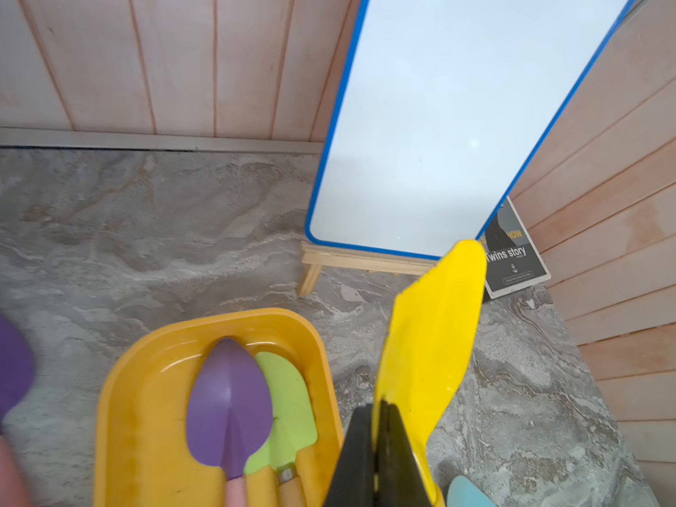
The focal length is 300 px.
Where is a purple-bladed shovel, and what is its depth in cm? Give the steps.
Position in the image: (228, 414)
Edges: (187, 409), (268, 435)
Size in pixels = sqrt((268 - 187)**2 + (435 - 409)**2) = 85 px
True size ~ 7.3 cm
Depth = focal length * true size / size in pixels = 300 * 7.3 / 85 = 25.8 cm
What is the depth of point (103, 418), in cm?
20.0
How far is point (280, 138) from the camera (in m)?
0.461
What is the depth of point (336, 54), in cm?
38.3
